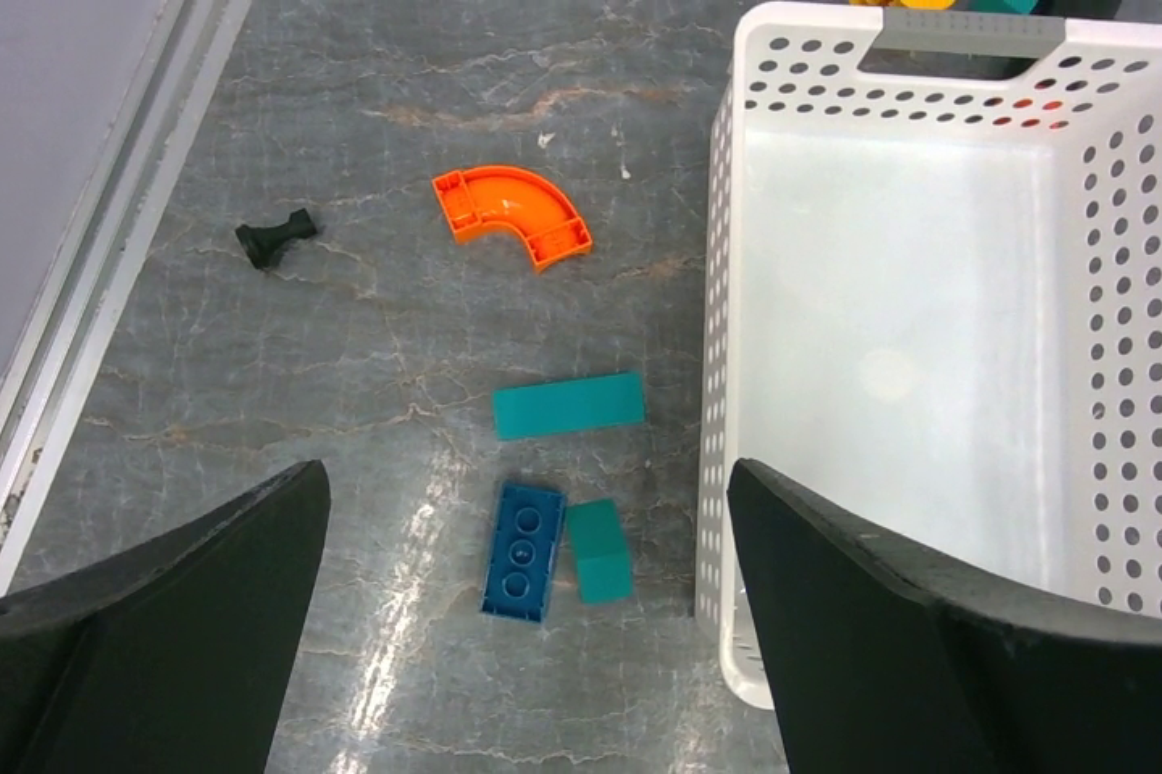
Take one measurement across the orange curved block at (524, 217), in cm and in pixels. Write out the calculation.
Physical span: about 8.7 cm
Edges: (433, 185), (591, 242)
Span in pixels = sqrt((591 - 433)^2 + (242 - 185)^2) = 168 px
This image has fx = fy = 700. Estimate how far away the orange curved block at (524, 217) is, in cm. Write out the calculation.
Distance = focal length * physical span / span in pixels = 700 * 8.7 / 168 = 36.2 cm
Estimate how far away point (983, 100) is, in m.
0.345
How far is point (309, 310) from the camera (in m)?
0.368
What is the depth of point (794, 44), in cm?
31.4
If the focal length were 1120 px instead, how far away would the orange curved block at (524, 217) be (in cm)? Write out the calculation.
Distance = focal length * physical span / span in pixels = 1120 * 8.7 / 168 = 58.0 cm
